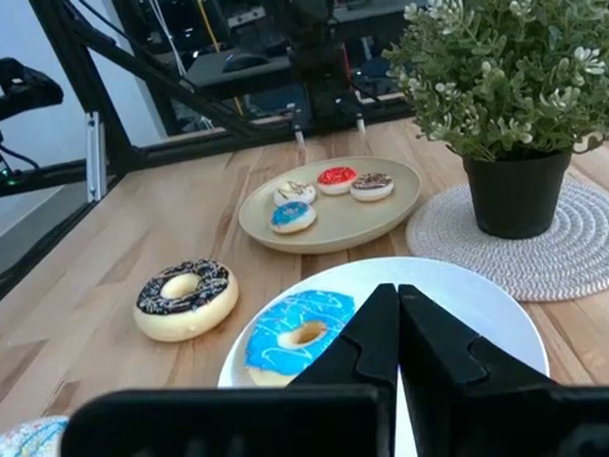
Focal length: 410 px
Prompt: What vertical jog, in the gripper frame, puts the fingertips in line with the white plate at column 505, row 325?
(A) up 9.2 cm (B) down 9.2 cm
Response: B

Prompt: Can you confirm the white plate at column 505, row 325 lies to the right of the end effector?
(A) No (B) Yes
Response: B

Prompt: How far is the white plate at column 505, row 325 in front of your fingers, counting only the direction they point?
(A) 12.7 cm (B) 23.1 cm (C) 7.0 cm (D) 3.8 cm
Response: A

